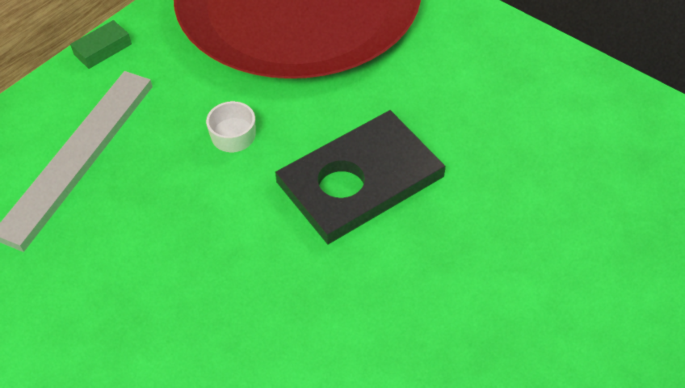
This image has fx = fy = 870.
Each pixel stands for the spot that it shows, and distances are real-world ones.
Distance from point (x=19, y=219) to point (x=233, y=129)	21.7 cm
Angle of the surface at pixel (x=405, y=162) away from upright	90°
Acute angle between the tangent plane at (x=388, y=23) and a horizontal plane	22°
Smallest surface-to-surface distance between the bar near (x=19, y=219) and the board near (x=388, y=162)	17.4 cm
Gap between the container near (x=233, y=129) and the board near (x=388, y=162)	5.2 cm
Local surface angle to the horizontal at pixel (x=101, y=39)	0°
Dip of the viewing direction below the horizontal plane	53°
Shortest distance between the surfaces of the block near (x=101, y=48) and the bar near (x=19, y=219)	3.9 cm
